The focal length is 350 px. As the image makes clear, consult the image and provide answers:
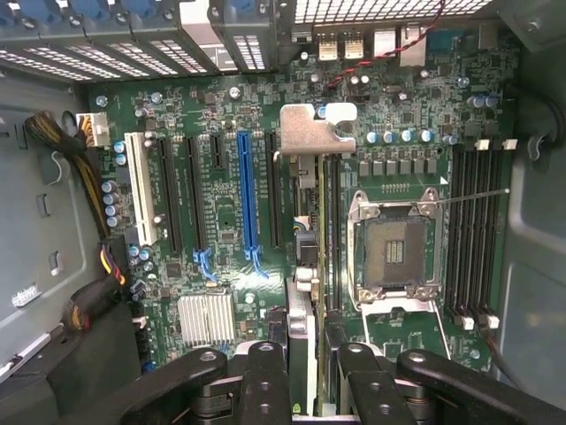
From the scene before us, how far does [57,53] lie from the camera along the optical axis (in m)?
0.17

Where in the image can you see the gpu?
(309, 138)

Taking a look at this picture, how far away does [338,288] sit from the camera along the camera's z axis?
0.950ft

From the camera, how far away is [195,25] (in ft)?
0.50

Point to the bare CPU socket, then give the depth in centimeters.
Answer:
[393,243], 28.3 centimeters

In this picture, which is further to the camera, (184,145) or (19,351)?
(184,145)

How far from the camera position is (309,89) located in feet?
0.85

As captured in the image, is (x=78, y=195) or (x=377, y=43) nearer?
(x=377, y=43)

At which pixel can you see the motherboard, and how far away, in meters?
(220, 220), 0.280 meters

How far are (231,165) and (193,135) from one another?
0.04m

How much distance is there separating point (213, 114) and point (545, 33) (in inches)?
8.28

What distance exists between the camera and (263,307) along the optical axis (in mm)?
297

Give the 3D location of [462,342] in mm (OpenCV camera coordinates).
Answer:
(159, 110, 304)

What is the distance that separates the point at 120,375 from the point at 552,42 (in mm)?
346

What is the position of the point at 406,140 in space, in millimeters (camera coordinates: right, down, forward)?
(93, -57, 260)

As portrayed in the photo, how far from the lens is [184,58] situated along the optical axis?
0.20 m

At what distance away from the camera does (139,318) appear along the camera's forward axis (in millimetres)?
295

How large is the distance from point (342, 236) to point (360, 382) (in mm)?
195

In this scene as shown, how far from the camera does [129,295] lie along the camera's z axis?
0.953ft

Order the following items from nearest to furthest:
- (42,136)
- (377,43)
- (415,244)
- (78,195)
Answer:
(42,136)
(377,43)
(78,195)
(415,244)
